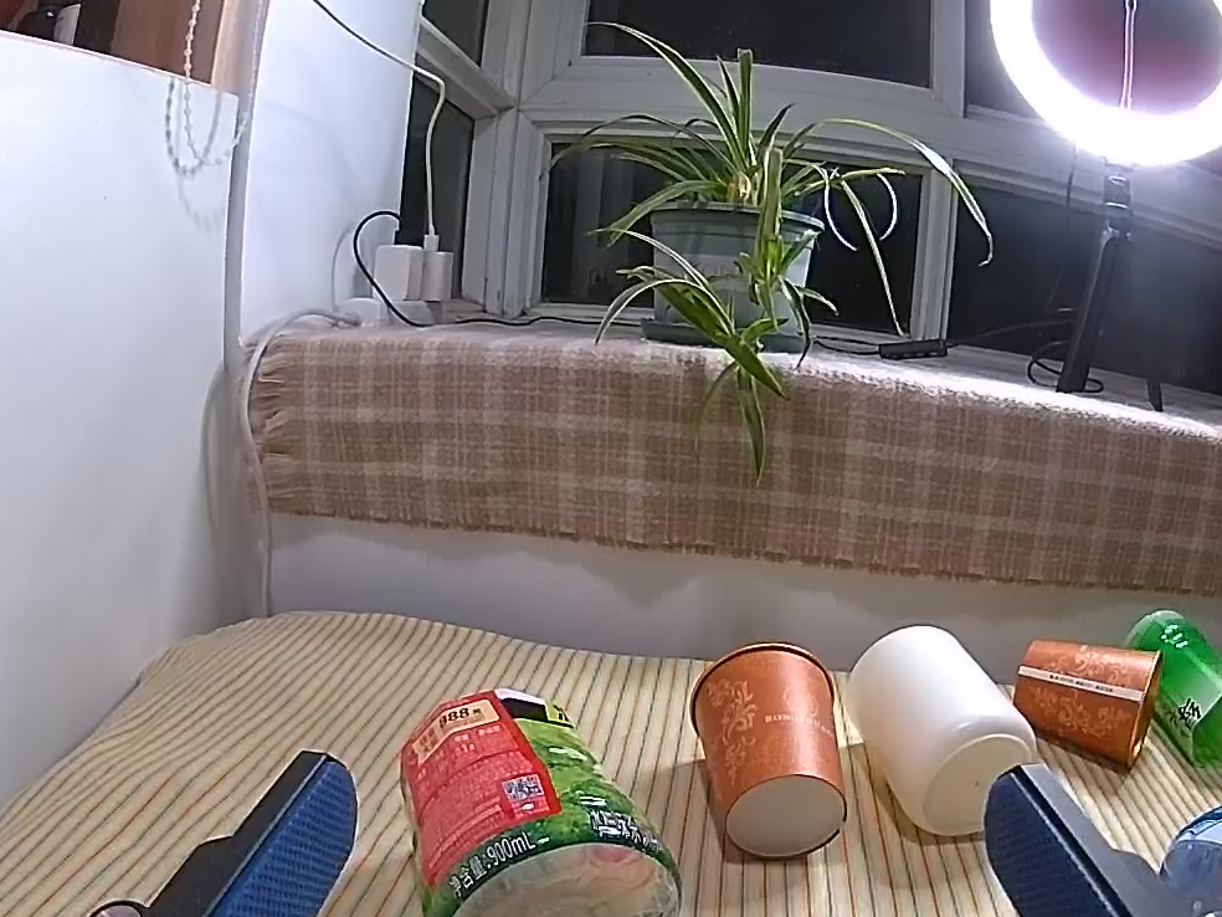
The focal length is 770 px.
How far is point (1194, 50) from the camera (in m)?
0.436
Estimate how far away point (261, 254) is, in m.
0.517
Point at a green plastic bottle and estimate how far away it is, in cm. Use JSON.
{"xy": [1199, 690], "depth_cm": 38.4}
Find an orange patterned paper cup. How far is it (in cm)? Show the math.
Position in the image: (770, 752)
Edge pixels: (704, 762), (838, 740)
Size in pixels = sqrt((838 - 704)**2 + (762 - 740)**2) = 136 px
Real size ~ 5.9 cm
Depth = focal length * real size / size in pixels = 770 * 5.9 / 136 = 33.4 cm
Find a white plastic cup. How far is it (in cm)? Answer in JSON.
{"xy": [938, 727], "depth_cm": 31.7}
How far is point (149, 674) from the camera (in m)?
0.427
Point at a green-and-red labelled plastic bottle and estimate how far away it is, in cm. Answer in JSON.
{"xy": [532, 851], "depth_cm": 20.3}
